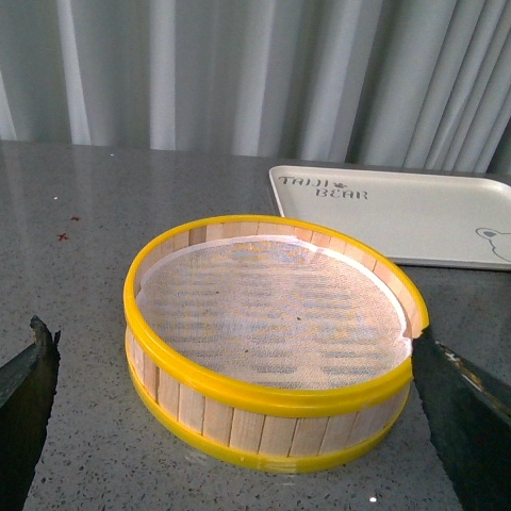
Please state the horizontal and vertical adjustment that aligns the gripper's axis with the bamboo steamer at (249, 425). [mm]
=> 23 millimetres right, 128 millimetres down
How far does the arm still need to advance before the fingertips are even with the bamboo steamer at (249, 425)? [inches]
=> about 3.2 inches
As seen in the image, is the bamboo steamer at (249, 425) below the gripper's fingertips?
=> yes
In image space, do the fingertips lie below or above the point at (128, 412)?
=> above
